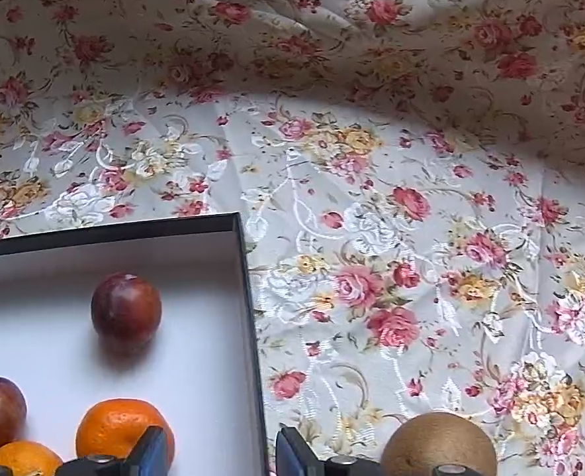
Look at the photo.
The distance between the lens and the spot at pixel 105,55 is 35.7 cm.
As the crow flies, the spot at pixel 85,220 to the spot at pixel 322,288 is 15.1 cm.
The distance between the lens and the spot at pixel 322,288 is 26.9 cm.
The spot at pixel 575,367 sits 24.9 cm from the camera.
The range from the camera to the spot at pixel 85,220 is 28.8 cm.
The spot at pixel 294,256 sits 28.0 cm from the camera.
The distance between the lens and the spot at pixel 298,297 is 26.4 cm.
